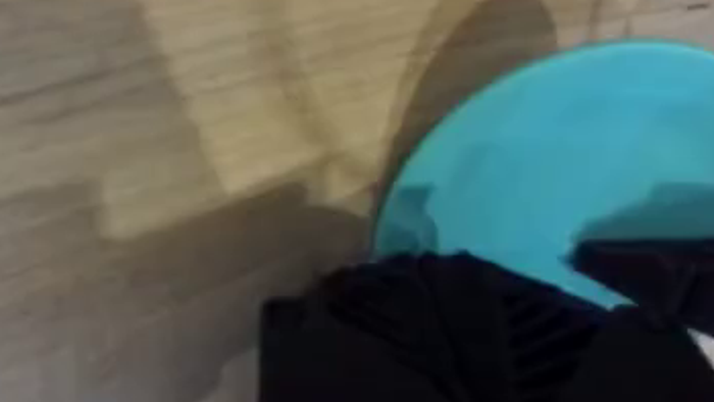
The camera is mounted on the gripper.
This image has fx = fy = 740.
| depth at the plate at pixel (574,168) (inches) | 8.4 |
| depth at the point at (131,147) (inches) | 5.2 |
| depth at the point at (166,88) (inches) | 5.2 |
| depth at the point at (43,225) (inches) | 4.8 |
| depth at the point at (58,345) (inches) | 5.3 |
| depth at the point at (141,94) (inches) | 5.1 |
